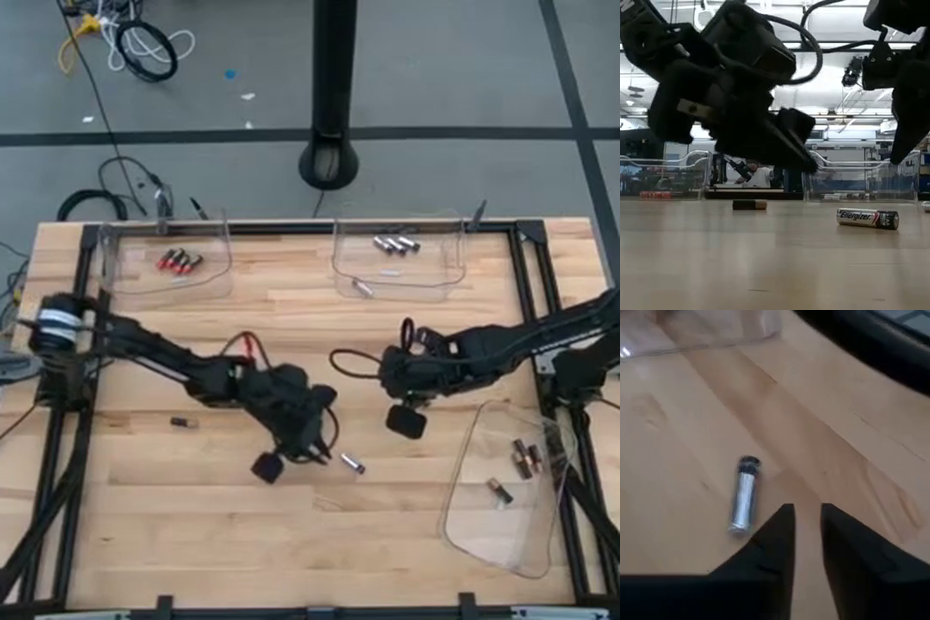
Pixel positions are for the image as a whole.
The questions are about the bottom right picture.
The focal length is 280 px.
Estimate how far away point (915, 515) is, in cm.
16.1
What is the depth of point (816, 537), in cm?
15.3
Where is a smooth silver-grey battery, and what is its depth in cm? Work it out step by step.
Pixel: (743, 494)
Opposite edges: (734, 493), (756, 496)
Apparent size = √((756 - 734)² + (496 - 493)²) = 22 px
Physical size ≈ 1.3 cm
Depth = focal length · physical size / apparent size = 280 · 1.3 / 22 = 16.5 cm
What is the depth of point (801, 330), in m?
0.280
